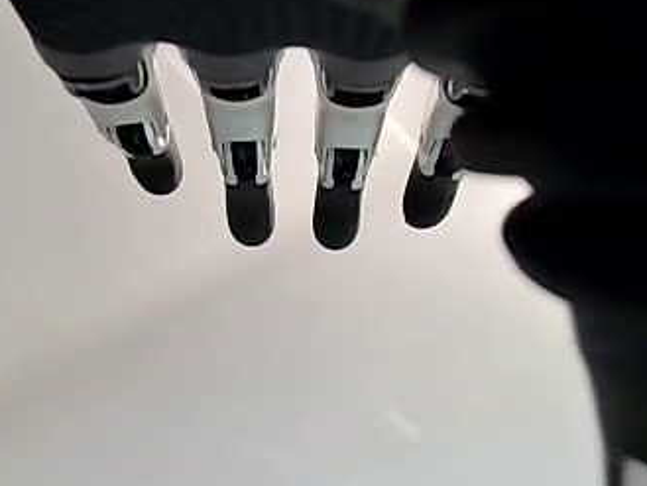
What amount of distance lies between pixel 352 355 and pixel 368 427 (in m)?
0.134

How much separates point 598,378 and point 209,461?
0.811m

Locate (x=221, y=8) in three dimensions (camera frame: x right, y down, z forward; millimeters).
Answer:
(-10, -23, 65)

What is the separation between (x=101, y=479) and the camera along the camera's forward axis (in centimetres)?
80.0

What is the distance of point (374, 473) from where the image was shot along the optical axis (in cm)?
77.9

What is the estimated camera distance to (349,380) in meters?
0.902

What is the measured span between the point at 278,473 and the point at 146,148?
0.715m

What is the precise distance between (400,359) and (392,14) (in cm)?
90.1

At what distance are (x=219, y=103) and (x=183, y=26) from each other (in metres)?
0.062

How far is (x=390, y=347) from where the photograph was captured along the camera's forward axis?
952 millimetres

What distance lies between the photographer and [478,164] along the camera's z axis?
71 millimetres

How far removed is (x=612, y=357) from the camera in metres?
0.066

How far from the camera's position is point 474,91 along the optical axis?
0.067 m

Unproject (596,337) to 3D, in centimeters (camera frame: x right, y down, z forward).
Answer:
(3.0, 1.1, 6.8)

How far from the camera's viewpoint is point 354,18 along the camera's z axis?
2.64 inches

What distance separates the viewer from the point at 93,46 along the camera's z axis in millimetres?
80

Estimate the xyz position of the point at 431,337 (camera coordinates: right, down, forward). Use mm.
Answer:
(171, 151, 964)
